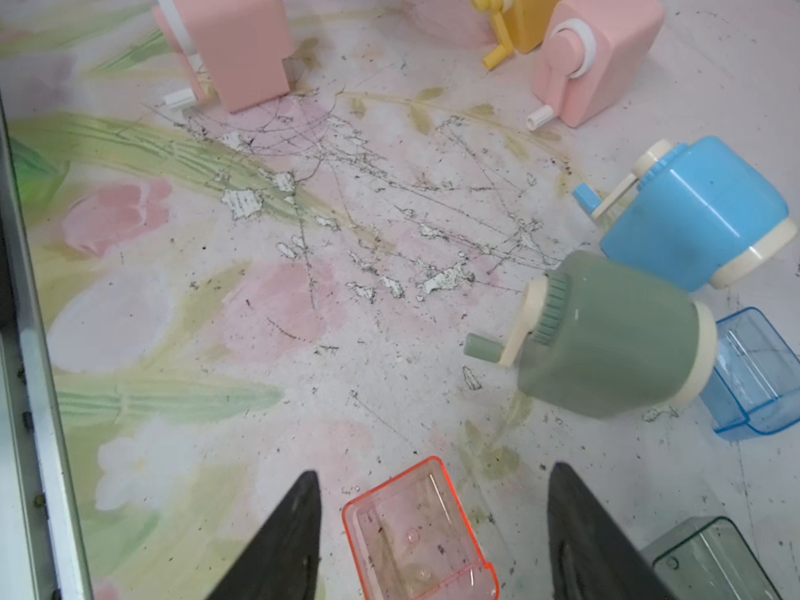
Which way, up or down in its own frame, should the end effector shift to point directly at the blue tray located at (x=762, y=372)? down
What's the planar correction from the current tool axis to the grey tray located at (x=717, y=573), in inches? right 5.7 inches, down 5.6 inches
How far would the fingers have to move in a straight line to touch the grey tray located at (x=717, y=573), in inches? about 8.3 inches
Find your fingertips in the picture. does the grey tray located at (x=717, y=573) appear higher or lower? lower
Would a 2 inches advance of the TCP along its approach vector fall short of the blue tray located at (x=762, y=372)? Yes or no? yes
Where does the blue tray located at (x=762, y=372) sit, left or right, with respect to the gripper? right
